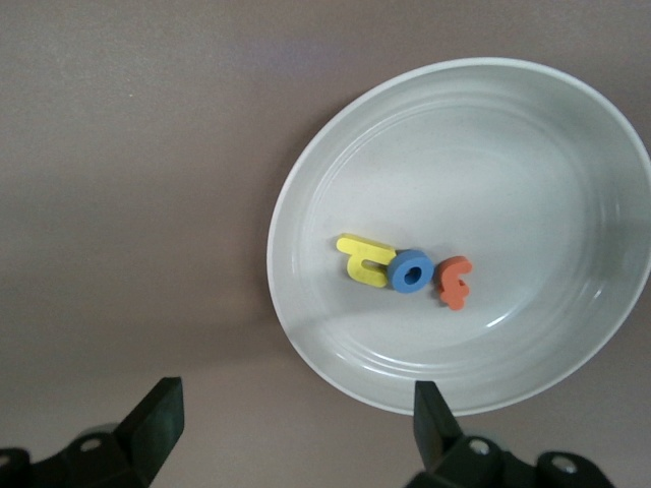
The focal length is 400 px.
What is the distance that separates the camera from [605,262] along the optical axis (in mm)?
210

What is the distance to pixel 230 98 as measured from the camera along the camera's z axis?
20.1cm

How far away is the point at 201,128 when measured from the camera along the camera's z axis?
0.680ft

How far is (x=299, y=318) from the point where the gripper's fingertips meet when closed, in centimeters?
6.3

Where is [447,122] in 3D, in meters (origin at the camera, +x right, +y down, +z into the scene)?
(0.059, -0.061, 0.195)

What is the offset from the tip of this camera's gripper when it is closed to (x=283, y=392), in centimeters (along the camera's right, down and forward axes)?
(-1.9, 4.0, 10.1)

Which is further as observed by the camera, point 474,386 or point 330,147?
point 474,386

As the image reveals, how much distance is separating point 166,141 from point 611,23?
22.7cm

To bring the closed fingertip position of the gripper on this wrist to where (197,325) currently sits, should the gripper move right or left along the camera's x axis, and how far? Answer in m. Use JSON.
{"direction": "left", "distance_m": 0.072}

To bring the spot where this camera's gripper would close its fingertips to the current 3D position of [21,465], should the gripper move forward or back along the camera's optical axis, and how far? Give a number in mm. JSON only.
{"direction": "back", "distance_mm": 65}

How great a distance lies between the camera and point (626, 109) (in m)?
0.196

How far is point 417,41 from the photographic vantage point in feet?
0.620

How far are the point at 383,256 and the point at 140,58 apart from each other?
162 millimetres

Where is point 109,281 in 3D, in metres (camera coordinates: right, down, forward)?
(-0.135, 0.022, 0.241)

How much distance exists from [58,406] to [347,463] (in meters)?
0.210

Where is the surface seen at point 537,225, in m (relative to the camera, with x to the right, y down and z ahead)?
(0.115, -0.011, 0.214)

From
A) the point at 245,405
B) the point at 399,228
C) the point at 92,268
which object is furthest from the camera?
the point at 245,405

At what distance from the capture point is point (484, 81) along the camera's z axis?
0.181 metres

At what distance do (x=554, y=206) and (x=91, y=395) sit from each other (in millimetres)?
320

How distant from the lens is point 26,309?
9.85 inches

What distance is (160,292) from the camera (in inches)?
9.52

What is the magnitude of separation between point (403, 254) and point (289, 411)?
13.9 cm

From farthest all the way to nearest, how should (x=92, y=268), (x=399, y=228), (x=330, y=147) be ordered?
1. (x=92, y=268)
2. (x=399, y=228)
3. (x=330, y=147)

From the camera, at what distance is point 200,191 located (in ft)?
0.719

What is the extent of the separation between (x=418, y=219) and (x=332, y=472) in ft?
0.661

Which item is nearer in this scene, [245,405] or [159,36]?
[159,36]
